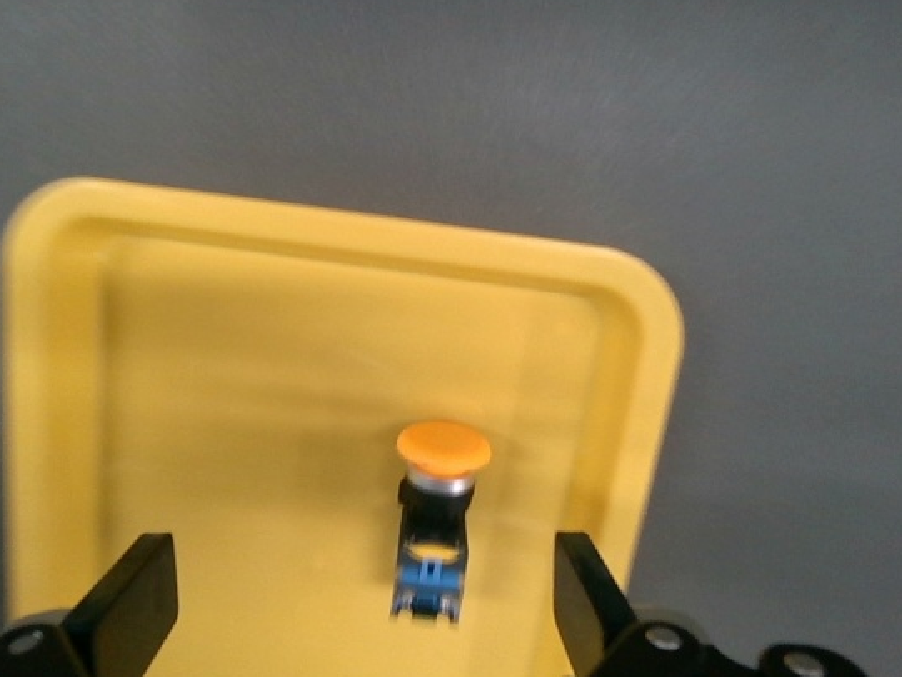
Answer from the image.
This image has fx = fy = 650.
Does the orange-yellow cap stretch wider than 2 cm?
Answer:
Yes
